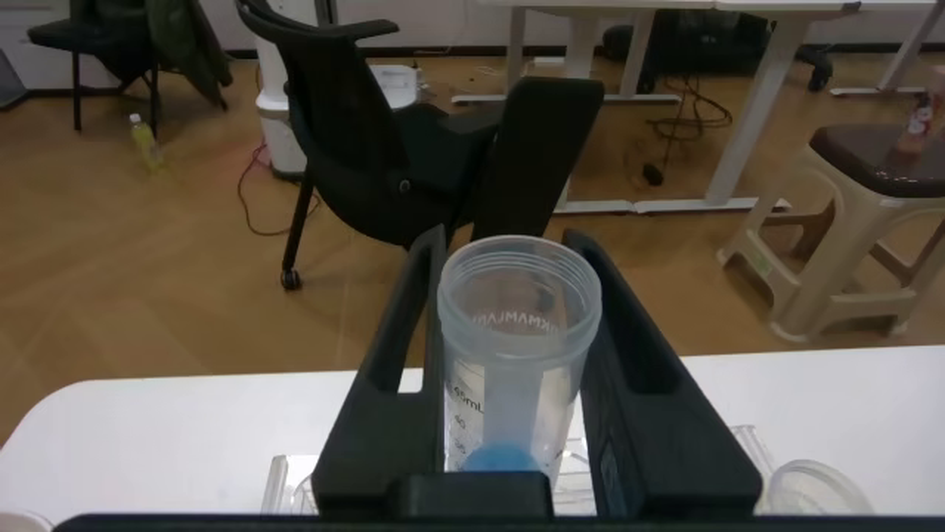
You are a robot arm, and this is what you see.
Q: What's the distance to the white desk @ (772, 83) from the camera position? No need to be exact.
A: The range from the camera to the white desk @ (772, 83) is 140 centimeters.
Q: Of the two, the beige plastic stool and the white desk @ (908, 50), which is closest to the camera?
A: Between the beige plastic stool and the white desk @ (908, 50), the lens is nearest to the beige plastic stool.
